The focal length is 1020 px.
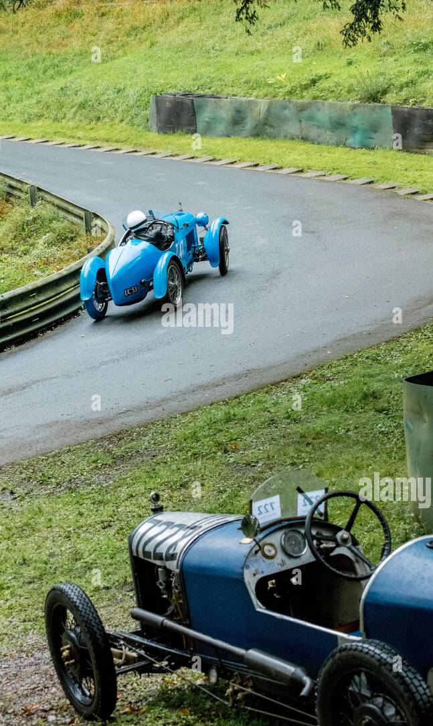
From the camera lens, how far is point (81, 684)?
6.22 metres

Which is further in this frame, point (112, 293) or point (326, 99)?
point (326, 99)

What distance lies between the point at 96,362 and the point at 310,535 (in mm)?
9709

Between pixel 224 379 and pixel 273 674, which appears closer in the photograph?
pixel 273 674

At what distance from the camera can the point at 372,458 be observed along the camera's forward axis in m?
9.87

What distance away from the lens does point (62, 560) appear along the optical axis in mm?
8550

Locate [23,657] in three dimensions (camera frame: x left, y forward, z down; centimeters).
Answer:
(132, 701, 201)

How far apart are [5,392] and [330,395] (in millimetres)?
4625

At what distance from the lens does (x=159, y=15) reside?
44.1 metres

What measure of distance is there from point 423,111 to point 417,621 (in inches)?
879

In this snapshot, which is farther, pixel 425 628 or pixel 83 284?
pixel 83 284

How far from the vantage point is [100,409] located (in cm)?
1277

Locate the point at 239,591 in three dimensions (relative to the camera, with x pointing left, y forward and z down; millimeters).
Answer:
(-122, 5542, 1231)

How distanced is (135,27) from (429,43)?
16645mm

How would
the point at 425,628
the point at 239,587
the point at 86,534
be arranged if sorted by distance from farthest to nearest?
the point at 86,534 > the point at 239,587 > the point at 425,628

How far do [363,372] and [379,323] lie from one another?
2.44 meters

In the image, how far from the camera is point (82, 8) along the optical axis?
47.8 metres

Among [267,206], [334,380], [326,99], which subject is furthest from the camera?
[326,99]

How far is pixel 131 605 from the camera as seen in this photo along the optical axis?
7.55 meters

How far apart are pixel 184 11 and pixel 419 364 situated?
34953 millimetres

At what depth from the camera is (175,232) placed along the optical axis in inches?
671

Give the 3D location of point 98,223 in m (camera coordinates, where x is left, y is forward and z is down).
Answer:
(2.54, 21.88, -2.99)

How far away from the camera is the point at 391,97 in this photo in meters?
28.2
